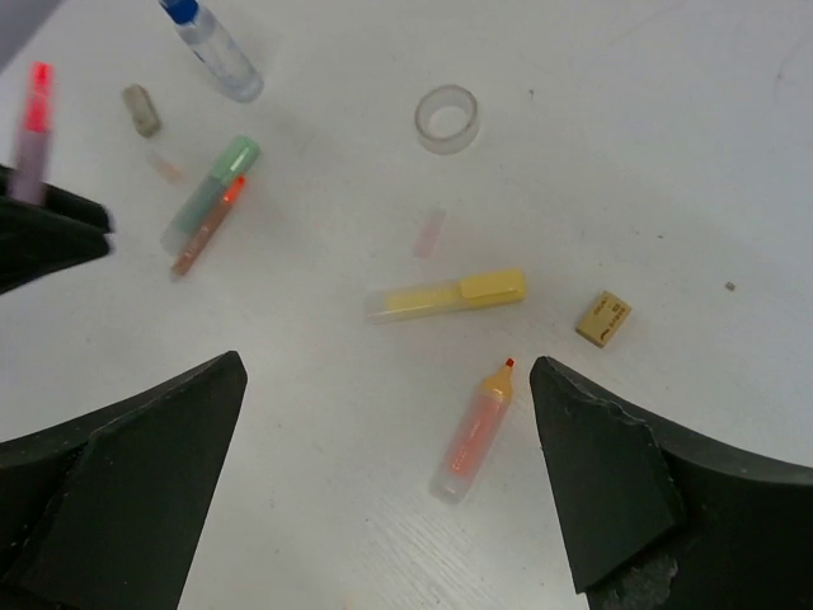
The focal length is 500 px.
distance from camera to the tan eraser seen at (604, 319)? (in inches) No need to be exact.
Approx. 13 inches.

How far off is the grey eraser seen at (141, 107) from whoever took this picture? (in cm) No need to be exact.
Approx. 47 centimetres.

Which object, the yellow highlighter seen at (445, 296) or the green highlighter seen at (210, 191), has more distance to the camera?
The green highlighter.

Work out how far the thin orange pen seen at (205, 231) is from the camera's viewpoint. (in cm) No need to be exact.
Approx. 43 centimetres.

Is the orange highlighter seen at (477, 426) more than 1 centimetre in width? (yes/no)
Yes.

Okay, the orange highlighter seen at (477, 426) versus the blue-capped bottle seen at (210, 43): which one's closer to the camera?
The orange highlighter.

